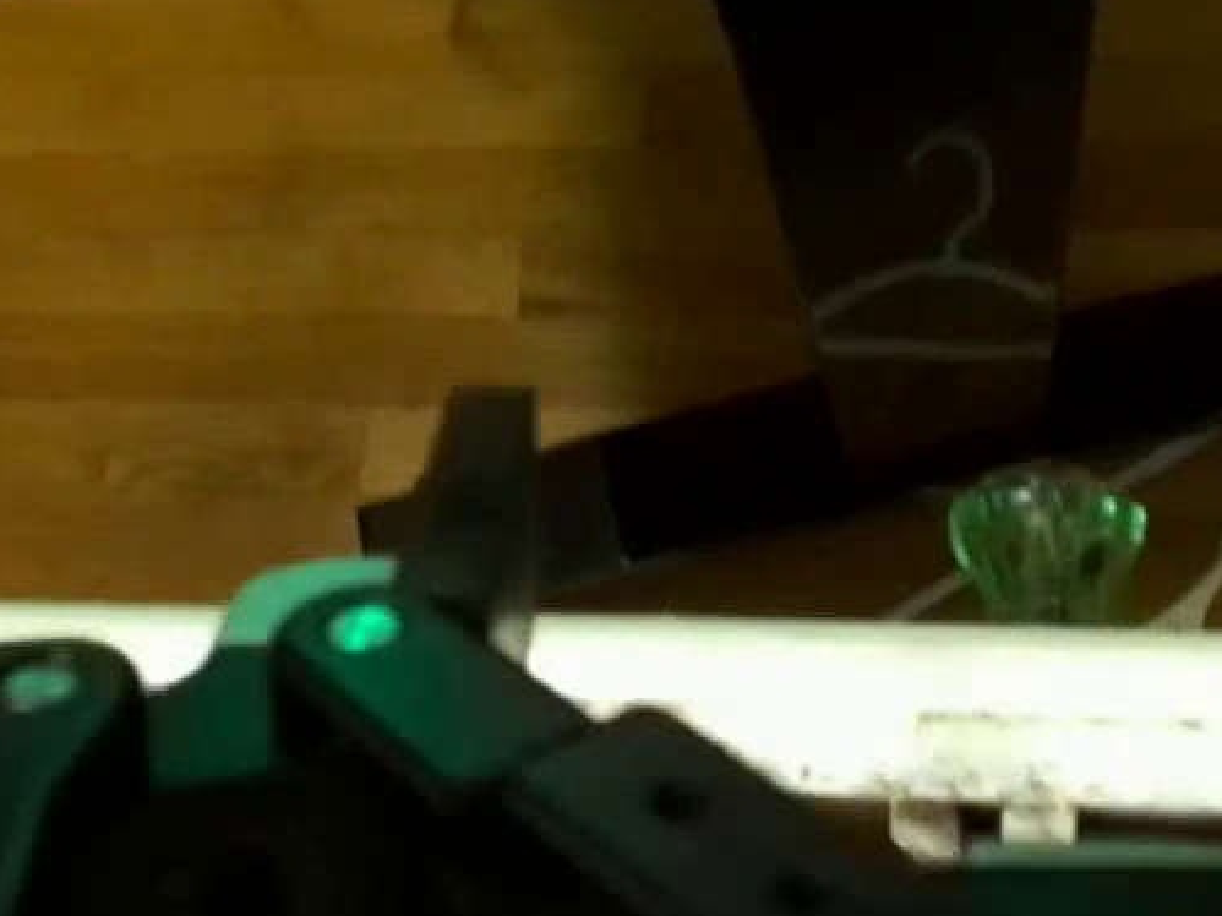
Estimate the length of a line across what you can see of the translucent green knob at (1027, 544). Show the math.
Real size ≈ 2.9 cm
Edge pixels: (951, 544), (1142, 544)
Apparent size = 1142 − 951 = 191 px
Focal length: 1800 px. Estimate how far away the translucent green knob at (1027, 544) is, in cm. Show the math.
Depth = focal length × real size / apparent size = 1800 × 2.9 / 191 = 27.3 cm
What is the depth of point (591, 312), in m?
1.118
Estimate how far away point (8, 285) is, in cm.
120.0
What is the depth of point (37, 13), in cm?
127.2
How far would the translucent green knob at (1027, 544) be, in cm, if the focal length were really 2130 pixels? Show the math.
Depth = focal length × real size / apparent size = 2130 × 2.9 / 191 = 32.3 cm
